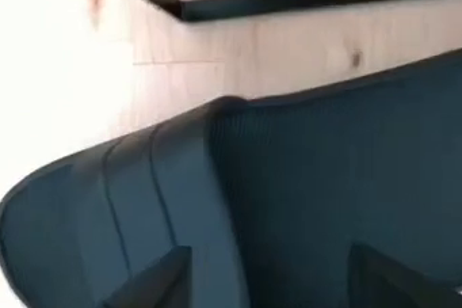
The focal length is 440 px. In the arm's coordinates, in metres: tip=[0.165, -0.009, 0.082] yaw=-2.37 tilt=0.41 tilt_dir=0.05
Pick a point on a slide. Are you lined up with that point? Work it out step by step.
Slide: pixel (335, 186)
Spot straight below the gripper: (304, 222)
Offset right in the picture ≈ 0.010 m
Offset up in the picture ≈ 0.014 m
Picture right, in the arm's axes = (cos(yaw), sin(yaw)) = (cos(-2.37), sin(-2.37)) = (-0.717, -0.697)
Picture up, in the arm's axes = (-sin(yaw), cos(yaw)) = (0.697, -0.717)
Move = offset right * picture right + offset up * picture up = 0.010 * (-0.717, -0.697) + 0.014 * (0.697, -0.717) = (0.003, -0.017) m
Goal = tip + move = (0.165, -0.009) + (0.003, -0.017) = (0.168, -0.026) m
Distance to move = sqrt(0.003^2 + (-0.017)^2) = 0.017 m
Lined up (within 0.02 m)? 0.017 < 0.02, so yes
